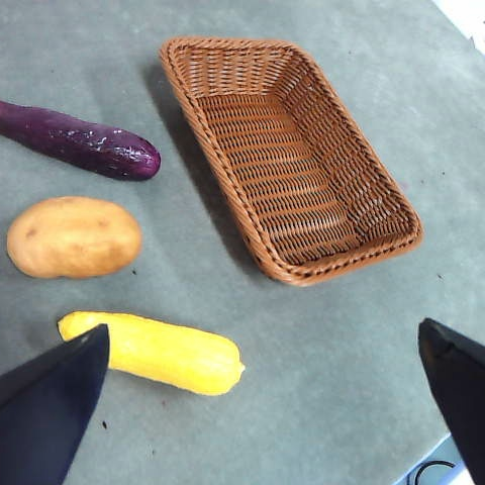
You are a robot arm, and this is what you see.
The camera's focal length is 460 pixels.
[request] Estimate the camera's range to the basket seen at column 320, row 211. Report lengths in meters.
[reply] Around 0.506 m
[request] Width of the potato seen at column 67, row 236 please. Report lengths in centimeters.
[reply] Around 6.1 cm
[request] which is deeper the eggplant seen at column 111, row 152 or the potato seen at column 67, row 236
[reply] The eggplant
